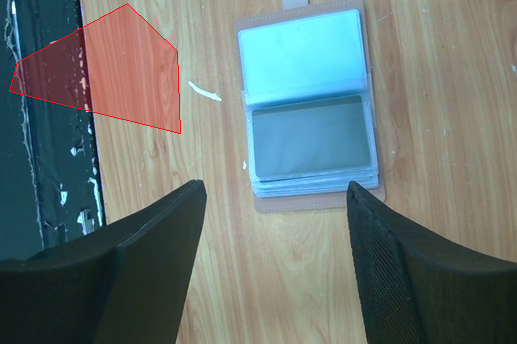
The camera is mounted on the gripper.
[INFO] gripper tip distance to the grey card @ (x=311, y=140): 123 mm
